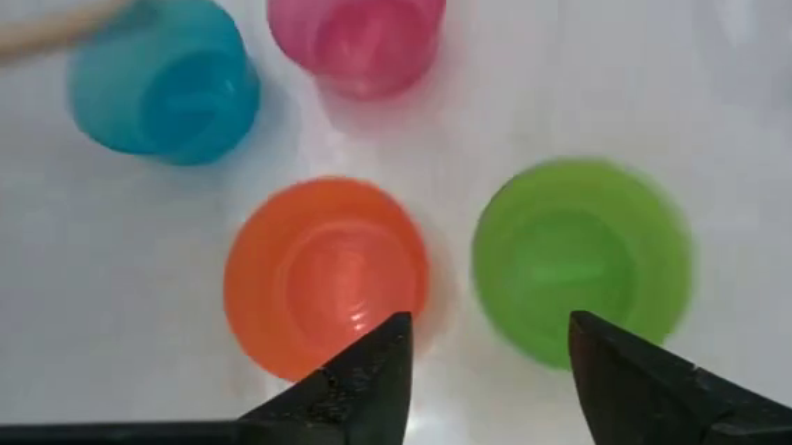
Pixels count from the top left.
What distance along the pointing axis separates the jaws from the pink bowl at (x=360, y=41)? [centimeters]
Approximately 25.6 cm.
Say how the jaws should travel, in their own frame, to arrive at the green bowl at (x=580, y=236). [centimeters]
Right by 7.2 cm, down by 3.1 cm, forward by 17.6 cm.
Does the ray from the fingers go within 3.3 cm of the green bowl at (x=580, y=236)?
Nope.
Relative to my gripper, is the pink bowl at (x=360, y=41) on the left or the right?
Left.
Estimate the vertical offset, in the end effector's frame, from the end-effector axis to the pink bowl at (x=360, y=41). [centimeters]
Up by 8.9 cm.
